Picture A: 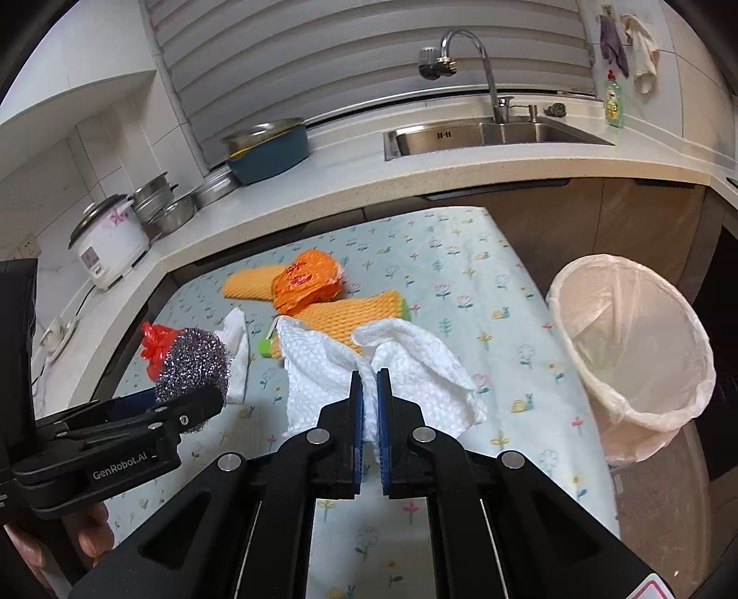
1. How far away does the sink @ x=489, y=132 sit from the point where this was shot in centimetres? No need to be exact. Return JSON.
{"value_cm": 74}
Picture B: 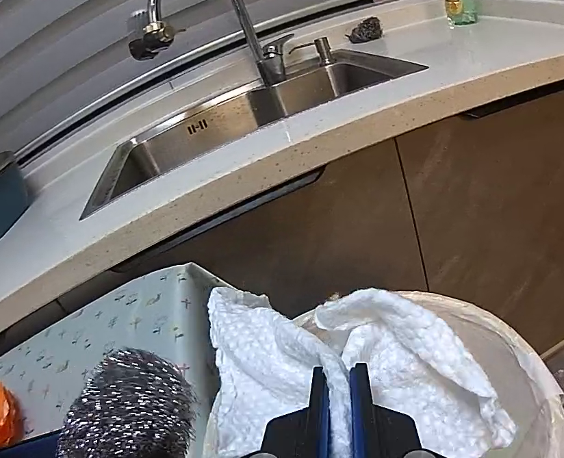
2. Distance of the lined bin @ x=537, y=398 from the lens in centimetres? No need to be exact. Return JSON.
{"value_cm": 23}
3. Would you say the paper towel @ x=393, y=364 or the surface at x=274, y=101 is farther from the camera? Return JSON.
{"value": "surface at x=274, y=101"}
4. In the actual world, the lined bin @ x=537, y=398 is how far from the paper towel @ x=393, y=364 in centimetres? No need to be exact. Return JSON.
{"value_cm": 20}
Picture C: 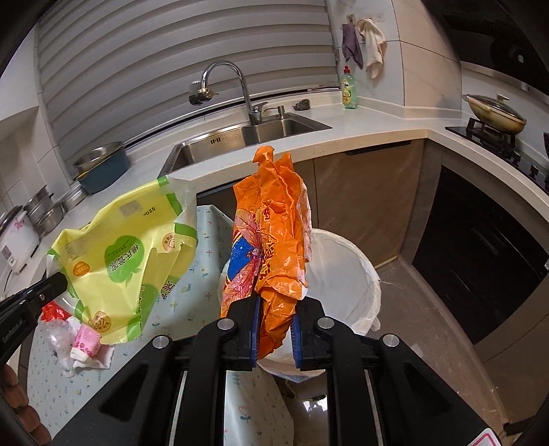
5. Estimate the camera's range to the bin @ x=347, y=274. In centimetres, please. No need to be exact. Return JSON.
{"value_cm": 39}
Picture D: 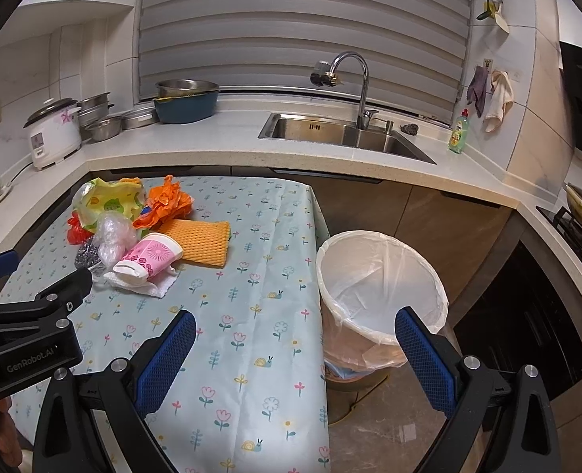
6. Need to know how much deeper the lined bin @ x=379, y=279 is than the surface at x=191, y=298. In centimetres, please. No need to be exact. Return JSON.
{"value_cm": 21}
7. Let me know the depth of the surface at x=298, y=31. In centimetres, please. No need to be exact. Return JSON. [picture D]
{"value_cm": 82}
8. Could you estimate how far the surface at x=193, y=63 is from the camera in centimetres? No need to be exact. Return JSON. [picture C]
{"value_cm": 73}
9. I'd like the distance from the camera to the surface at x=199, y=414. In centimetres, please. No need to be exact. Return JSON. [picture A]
{"value_cm": 13}
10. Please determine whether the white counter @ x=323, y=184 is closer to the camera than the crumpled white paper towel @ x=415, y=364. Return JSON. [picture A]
{"value": false}
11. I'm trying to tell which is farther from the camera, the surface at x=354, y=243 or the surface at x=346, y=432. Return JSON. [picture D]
{"value": "surface at x=346, y=432"}
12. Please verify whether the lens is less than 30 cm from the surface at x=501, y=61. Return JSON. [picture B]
{"value": false}
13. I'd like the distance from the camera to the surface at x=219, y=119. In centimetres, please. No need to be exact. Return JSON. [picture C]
{"value_cm": 91}
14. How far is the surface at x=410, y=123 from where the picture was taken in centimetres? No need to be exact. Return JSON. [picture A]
{"value_cm": 82}
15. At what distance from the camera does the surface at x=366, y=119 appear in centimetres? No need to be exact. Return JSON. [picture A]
{"value_cm": 83}
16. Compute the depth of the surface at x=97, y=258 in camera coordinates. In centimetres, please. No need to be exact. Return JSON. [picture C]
{"value_cm": 13}
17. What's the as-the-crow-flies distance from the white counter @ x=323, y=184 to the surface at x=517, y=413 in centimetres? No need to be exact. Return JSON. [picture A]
{"value_cm": 49}
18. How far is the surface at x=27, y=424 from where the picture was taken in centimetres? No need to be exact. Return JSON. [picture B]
{"value_cm": 36}
